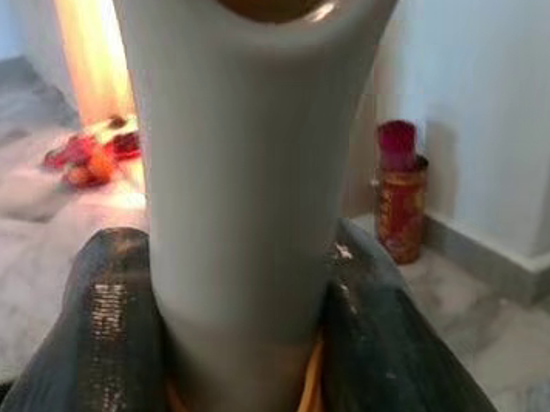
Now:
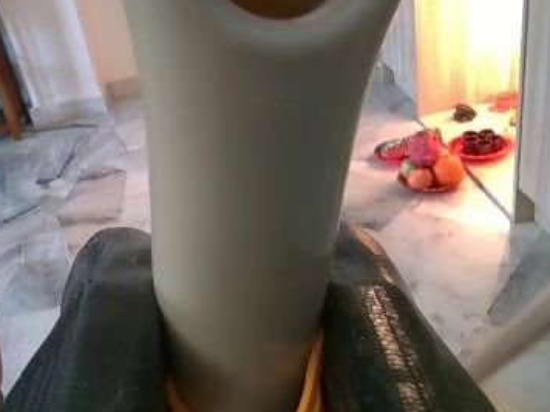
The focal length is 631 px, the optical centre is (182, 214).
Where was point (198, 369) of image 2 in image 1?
on the gripper
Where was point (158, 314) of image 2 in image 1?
on the gripper
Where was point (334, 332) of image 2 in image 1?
on the gripper
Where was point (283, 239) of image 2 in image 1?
on the gripper
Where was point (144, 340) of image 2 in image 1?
on the gripper
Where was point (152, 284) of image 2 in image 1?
on the gripper
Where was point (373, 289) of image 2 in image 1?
on the gripper
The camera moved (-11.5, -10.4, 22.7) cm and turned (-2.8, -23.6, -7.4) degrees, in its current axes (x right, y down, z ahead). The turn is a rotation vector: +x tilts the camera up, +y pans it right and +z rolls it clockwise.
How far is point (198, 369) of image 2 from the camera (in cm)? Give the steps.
In image 1: it moves with the camera, so can't triangulate
Depth ≈ 7.1 cm
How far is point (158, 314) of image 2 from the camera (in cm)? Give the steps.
In image 1: it moves with the camera, so can't triangulate
Depth ≈ 7.2 cm
